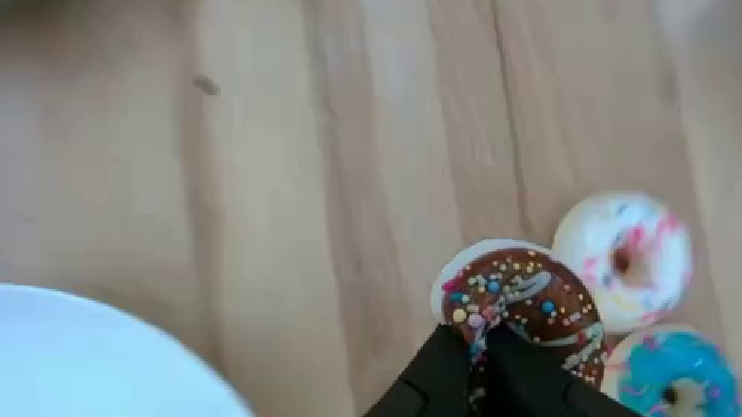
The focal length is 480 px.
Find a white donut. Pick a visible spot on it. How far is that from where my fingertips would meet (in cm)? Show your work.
Where the fingertips would meet: at (465, 332), depth ≈ 11.0 cm
White donut: at (622, 241), depth ≈ 16.6 cm
Ahead = object depth - fingertip depth = 16.6 - 11.0 = 5.6 cm
Right of the fingertips ≈ 6.0 cm
Down from the fingertips ≈ -2.2 cm
Straight-line distance = sqrt(ahead^2 + right^2 + down^2) = sqrt(5.6^2 + 6.0^2 + (-2.2)^2) = 8.5 cm
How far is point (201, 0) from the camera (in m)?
0.181
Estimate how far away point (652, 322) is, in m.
0.173
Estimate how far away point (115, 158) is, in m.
0.176
